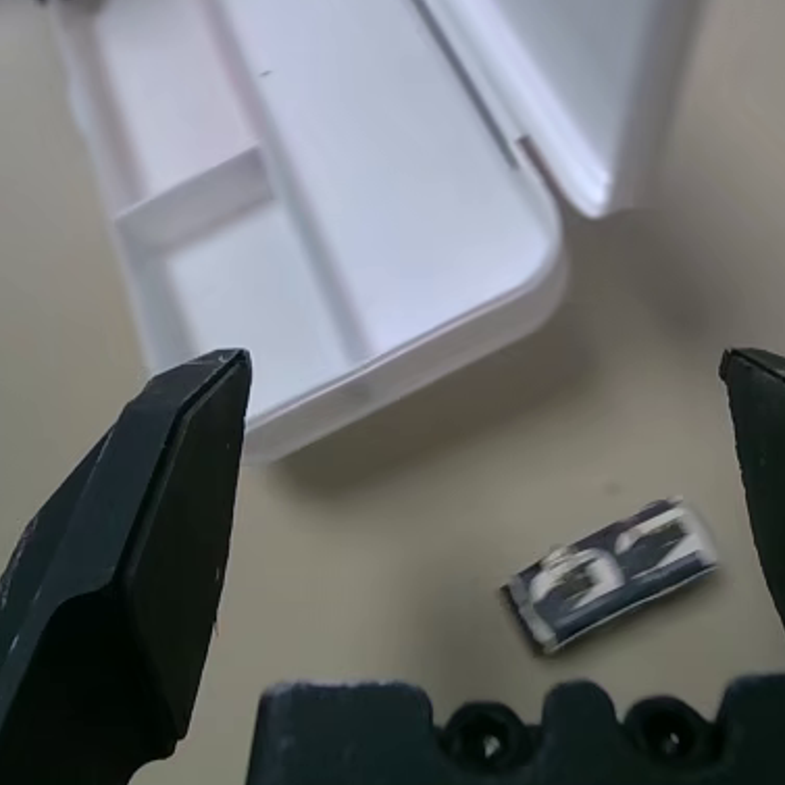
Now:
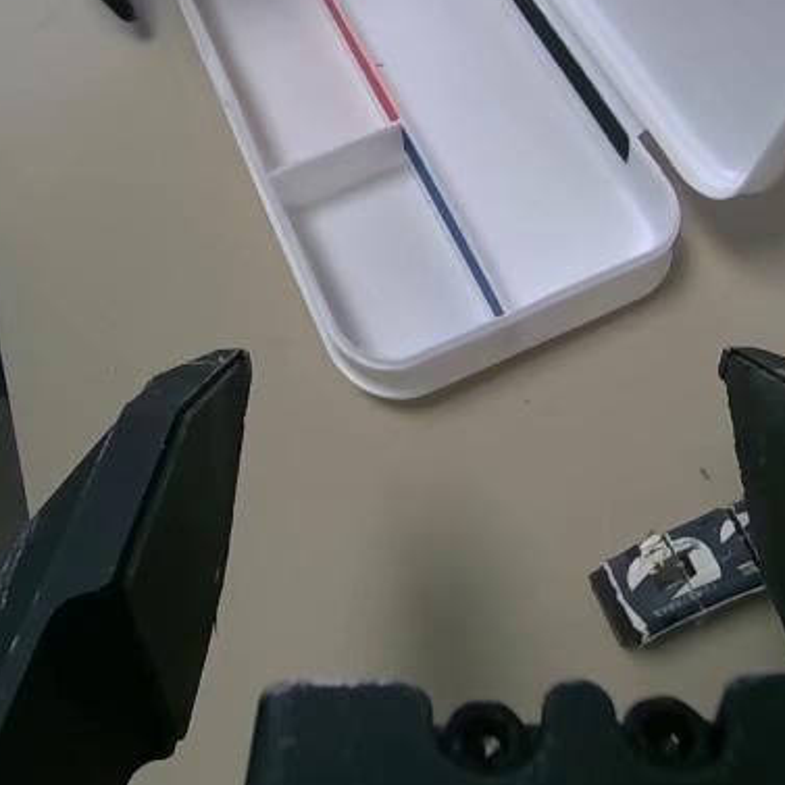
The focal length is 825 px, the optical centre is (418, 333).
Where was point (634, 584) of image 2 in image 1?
[538, 596]
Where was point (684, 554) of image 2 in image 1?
[585, 566]
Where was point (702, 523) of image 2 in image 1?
[603, 536]
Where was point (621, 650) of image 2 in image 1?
[532, 659]
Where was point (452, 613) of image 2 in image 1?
[371, 633]
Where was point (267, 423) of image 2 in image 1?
hidden
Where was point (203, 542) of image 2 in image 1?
on the gripper
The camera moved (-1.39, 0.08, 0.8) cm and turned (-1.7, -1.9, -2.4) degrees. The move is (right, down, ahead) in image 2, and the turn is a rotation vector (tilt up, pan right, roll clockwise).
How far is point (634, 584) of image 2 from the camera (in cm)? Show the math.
Same point in image 1: (538, 596)
Lens distortion: small
Without the rotation = (538, 596) rotated by (1.7, 1.9, 2.4) degrees = (554, 576)
Shift in x = 554 − 634 = -80 px
Pixels from centre = 554 − 418 = 136 px
Depth = (focal length × move right − pixels from centre × move ahead) ÷ shift = (825 × (-1.39) − 136 × 0.8) ÷ (-80) = (-1146.75 − 108.8) ÷ (-80) = -1255.55 ÷ (-80) = 15.7 cm
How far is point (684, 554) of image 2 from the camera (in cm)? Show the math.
Same point in image 1: (585, 566)
Lens distortion: small
Without the rotation = (585, 566) rotated by (1.7, 1.9, 2.4) degrees = (603, 549)
Shift in x = 603 − 684 = -81 px
Pixels from centre = 603 − 418 = 185 px
Depth = (focal length × move right − pixels from centre × move ahead) ÷ shift = (825 × (-1.39) − 185 × 0.8) ÷ (-81) = (-1146.75 − 148) ÷ (-81) = -1294.75 ÷ (-81) = 16.0 cm
